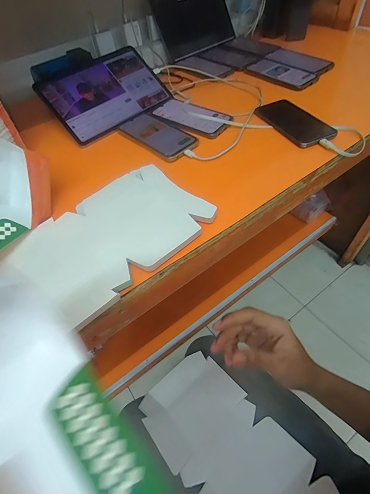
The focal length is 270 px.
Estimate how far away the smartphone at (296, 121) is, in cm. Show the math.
Edge pixels: (268, 103), (330, 140)
True size across the view ≈ 14.0 cm
Apparent size = √((330 - 268)² + (140 - 103)²) = 72 px
Depth = focal length × true size / apparent size = 270 × 14.0 / 72 = 52.5 cm
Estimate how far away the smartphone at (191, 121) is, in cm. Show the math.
Edge pixels: (157, 107), (225, 128)
True size across the view ≈ 15.0 cm
Apparent size = √((225 - 157)² + (128 - 107)²) = 71 px
Depth = focal length × true size / apparent size = 270 × 15.0 / 71 = 57.0 cm
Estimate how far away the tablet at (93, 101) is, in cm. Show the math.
Edge pixels: (56, 116), (148, 66)
True size across the view ≈ 22.9 cm
Apparent size = √((148 - 56)² + (116 - 66)²) = 105 px
Depth = focal length × true size / apparent size = 270 × 22.9 / 105 = 58.9 cm
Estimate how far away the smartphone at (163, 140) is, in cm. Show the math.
Edge pixels: (123, 123), (183, 154)
True size across the view ≈ 13.5 cm
Apparent size = √((183 - 123)² + (154 - 123)²) = 68 px
Depth = focal length × true size / apparent size = 270 × 13.5 / 68 = 53.6 cm
